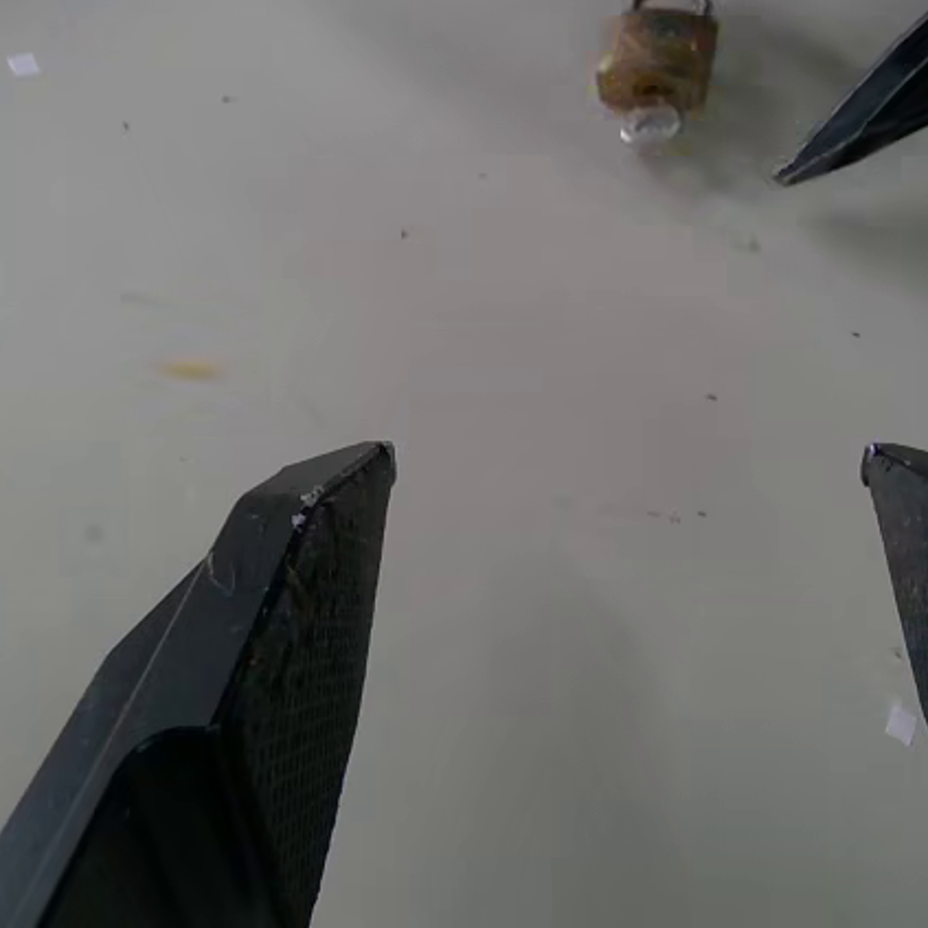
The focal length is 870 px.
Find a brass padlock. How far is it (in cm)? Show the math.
Position in the image: (654, 55)
Endpoints: (605, 48), (711, 75)
Size in the image = √((711 − 605)² + (75 − 48)²) = 109 px
Actual size ≈ 2.5 cm
Depth = focal length × actual size / size in the image = 870 × 2.5 / 109 = 20.0 cm
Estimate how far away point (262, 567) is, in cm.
6.8
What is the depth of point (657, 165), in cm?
19.6
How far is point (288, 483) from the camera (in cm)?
8.4
